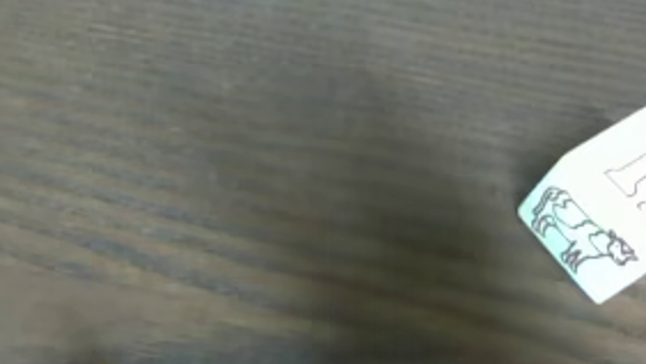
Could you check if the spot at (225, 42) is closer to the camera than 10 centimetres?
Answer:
no
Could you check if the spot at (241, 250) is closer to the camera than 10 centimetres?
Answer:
no
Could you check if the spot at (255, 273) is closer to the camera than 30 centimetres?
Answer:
yes
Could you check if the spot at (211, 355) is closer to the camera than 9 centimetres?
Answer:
no
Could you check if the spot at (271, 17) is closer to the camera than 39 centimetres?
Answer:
yes
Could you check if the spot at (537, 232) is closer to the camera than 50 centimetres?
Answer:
yes
